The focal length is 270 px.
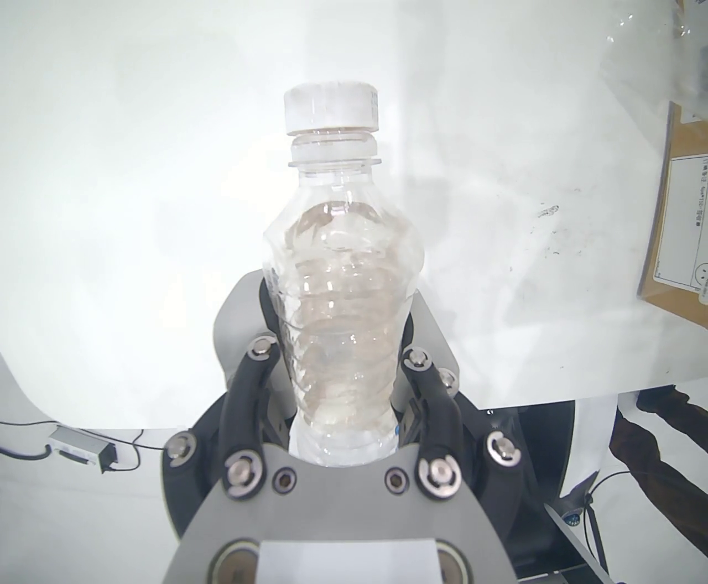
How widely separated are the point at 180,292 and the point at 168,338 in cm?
4.0

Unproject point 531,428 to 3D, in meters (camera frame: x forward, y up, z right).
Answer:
(0.601, -0.316, 0.443)

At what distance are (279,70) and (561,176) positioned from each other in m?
0.170

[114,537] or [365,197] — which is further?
[114,537]

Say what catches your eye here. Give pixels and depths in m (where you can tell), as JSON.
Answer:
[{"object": "white cap", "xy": [331, 106], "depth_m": 0.082}, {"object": "clear plastic bottle", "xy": [340, 309]}]

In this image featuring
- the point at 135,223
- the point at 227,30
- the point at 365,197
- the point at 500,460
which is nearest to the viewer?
the point at 500,460

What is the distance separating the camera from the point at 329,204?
3.68 inches

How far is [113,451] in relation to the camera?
1.046m

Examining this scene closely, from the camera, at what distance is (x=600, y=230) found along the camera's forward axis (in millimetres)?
159

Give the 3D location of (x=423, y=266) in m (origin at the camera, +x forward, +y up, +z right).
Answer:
(0.170, 0.018, 0.051)

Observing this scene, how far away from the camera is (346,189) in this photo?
0.094 m

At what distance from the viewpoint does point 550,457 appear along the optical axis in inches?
22.76

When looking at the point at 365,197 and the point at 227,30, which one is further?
the point at 227,30

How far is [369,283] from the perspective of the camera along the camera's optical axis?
0.096 metres

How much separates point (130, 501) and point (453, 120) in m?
1.831

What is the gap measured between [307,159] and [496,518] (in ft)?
0.379

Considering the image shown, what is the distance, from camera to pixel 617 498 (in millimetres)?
1184

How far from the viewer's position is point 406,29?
0.125 m
